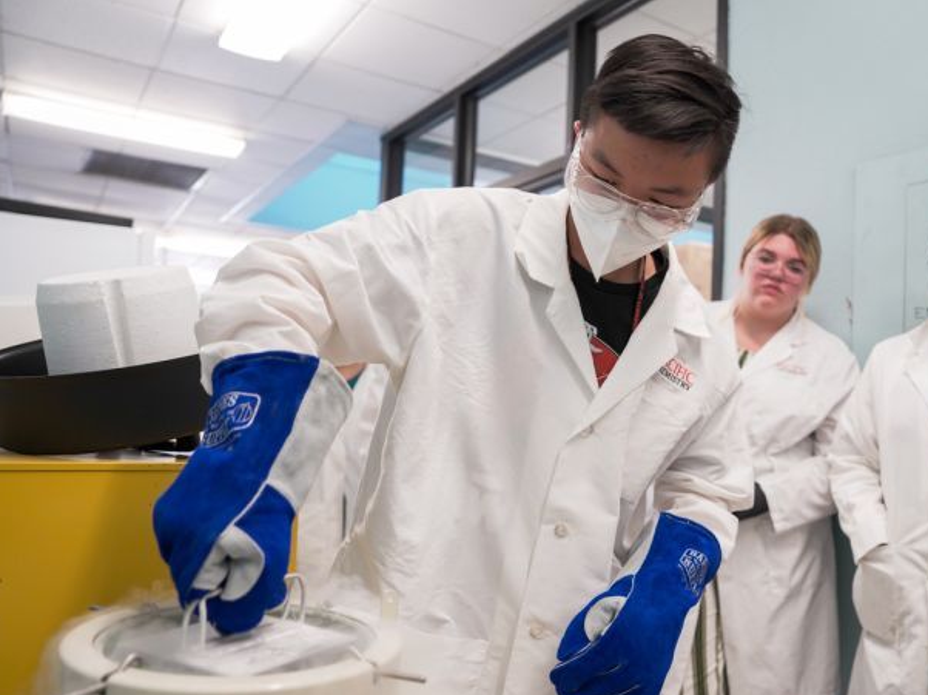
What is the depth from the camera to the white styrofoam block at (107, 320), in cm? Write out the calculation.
Edges: (39, 328), (199, 309)
Physical size parallel to the image plane ~ 16.7 cm
Size in pixels = sqrt((199 - 39)**2 + (328 - 309)**2) = 161 px
Focal length ~ 800 px
Depth = focal length * physical size / size in pixels = 800 * 16.7 / 161 = 83.0 cm
